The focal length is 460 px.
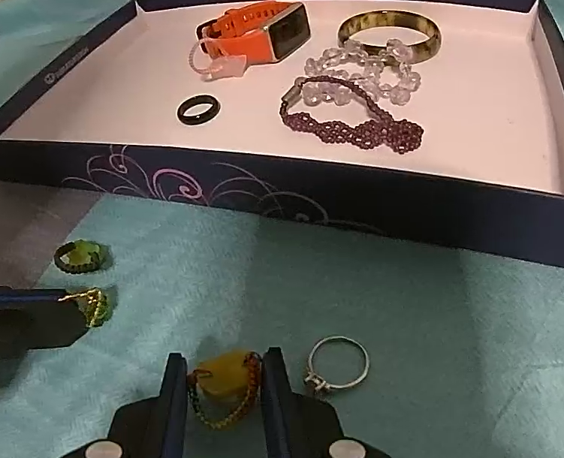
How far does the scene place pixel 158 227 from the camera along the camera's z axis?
184mm

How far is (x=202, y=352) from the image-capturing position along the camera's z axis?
0.463 feet

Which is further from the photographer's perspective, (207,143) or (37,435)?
(207,143)

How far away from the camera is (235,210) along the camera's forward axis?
18.2cm

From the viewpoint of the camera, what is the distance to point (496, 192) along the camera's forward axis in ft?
0.418

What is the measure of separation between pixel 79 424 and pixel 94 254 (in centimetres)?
7.0

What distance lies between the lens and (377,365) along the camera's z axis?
129 millimetres

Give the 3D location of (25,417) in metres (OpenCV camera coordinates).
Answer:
(-0.087, 0.065, 0.130)

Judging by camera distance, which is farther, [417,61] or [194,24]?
[194,24]

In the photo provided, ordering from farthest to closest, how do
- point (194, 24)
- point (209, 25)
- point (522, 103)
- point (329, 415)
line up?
point (194, 24) > point (209, 25) > point (522, 103) > point (329, 415)

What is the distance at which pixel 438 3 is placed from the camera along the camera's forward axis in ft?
0.833

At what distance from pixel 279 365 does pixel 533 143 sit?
0.152 meters

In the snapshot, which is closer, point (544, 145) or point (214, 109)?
point (544, 145)

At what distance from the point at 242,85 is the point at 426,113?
10.1 cm

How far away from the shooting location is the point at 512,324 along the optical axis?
13.0 centimetres

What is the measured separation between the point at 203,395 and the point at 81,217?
0.385ft

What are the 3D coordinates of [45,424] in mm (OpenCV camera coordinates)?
(-77, 65, 128)

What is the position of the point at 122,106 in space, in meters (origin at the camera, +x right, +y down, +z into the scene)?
(-0.093, -0.075, 0.256)

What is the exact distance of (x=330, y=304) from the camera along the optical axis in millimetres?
146

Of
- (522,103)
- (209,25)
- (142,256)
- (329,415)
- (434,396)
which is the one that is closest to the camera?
(329,415)

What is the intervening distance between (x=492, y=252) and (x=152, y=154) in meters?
0.129

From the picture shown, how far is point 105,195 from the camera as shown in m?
0.204

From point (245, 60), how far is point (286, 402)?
0.207m
